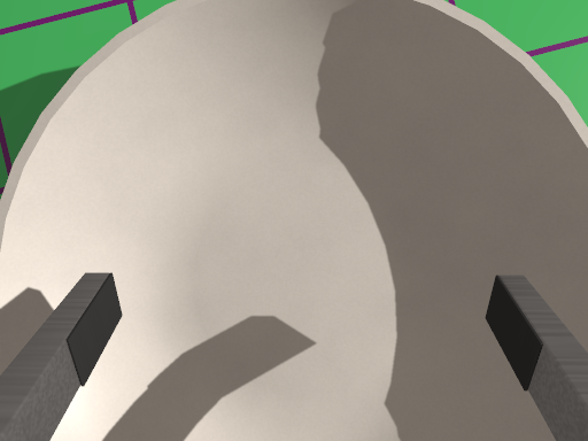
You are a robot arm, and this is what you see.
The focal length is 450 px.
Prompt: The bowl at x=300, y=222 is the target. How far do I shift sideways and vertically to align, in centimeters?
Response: left: 0.1; up: 0.3

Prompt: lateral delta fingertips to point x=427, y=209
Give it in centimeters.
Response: right: 4.0

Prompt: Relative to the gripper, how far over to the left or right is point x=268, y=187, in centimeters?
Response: left: 1.1

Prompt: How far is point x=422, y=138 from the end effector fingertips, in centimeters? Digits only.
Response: 6.4

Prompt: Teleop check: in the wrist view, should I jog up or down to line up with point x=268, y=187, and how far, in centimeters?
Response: up: 1.2

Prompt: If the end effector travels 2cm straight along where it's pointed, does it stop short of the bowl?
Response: yes

